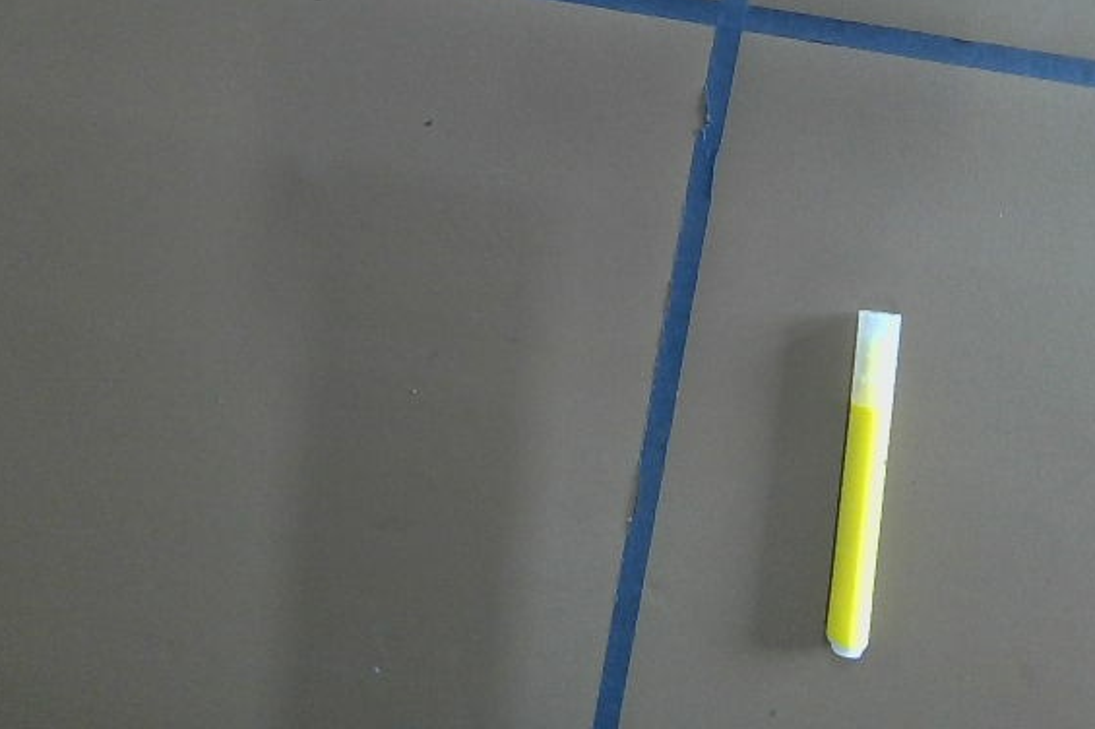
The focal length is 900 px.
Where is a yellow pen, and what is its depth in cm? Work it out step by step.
Pixel: (876, 346)
Edge pixels: (845, 656), (880, 312)
Span in the image = √((880 − 845)² + (656 − 312)²) = 346 px
Real span ≈ 13.4 cm
Distance = focal length × real span ÷ span in the image = 900 × 13.4 ÷ 346 = 34.9 cm
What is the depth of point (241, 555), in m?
0.361
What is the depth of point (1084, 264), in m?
0.346
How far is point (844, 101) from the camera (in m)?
0.347
